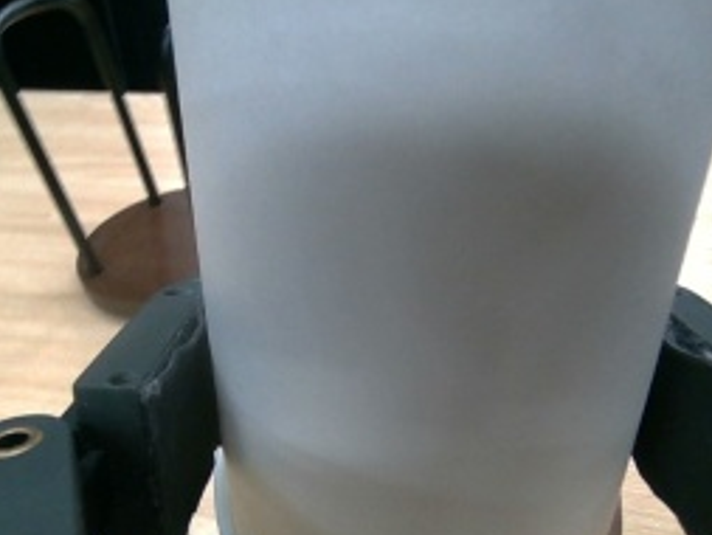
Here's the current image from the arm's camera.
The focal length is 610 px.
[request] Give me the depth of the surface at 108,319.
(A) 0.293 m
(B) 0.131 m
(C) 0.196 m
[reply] (A) 0.293 m
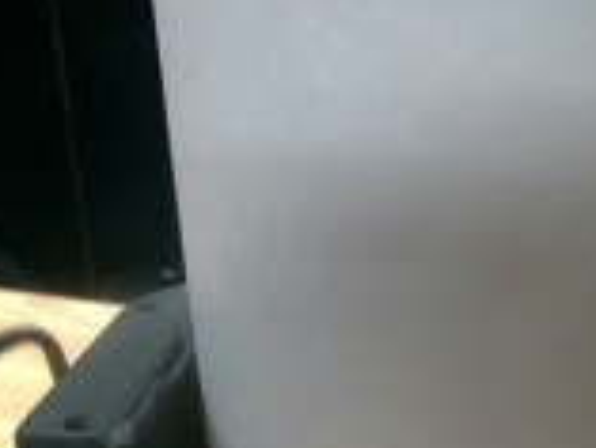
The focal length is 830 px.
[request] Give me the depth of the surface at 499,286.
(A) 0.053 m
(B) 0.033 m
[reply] (A) 0.053 m
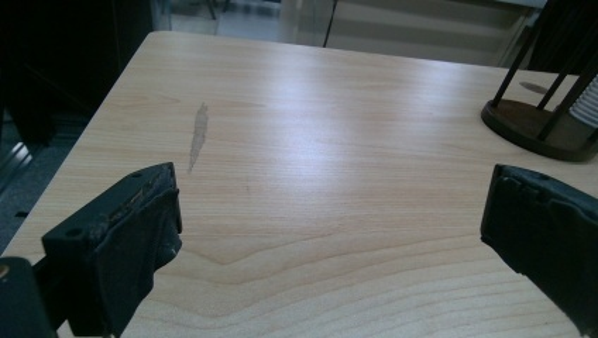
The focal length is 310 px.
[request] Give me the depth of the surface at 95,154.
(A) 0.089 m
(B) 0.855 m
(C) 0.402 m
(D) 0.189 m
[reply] (D) 0.189 m
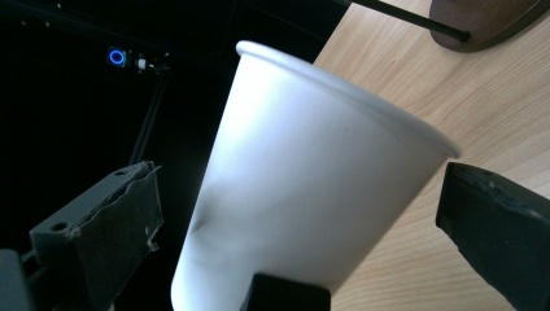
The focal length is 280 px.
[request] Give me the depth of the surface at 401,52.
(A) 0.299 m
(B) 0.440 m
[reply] (A) 0.299 m
